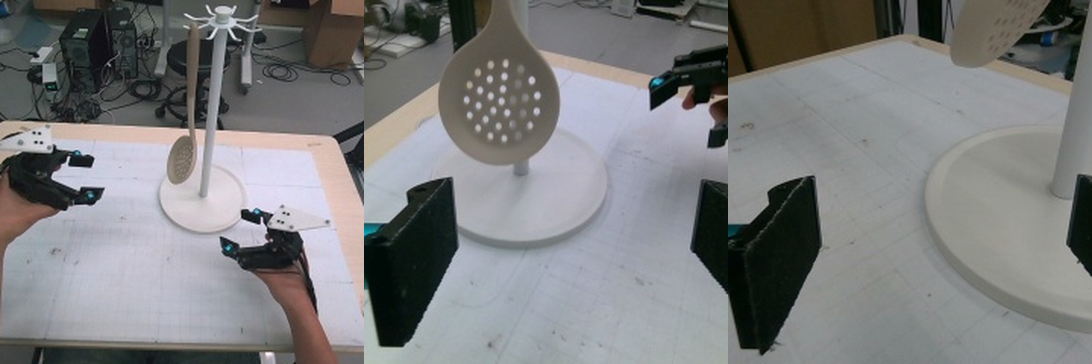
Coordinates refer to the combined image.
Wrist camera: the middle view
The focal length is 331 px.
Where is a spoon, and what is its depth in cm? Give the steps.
Pixel: (497, 103)
Edge pixels: (461, 149), (537, 50)
Size in the image = √((537 − 461)² + (149 − 50)²) = 125 px
Actual size ≈ 9.9 cm
Depth = focal length × actual size / size in the image = 331 × 9.9 / 125 = 26.2 cm
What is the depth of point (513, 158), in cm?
27.4
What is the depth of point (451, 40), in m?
2.237
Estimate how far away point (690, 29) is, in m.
2.729
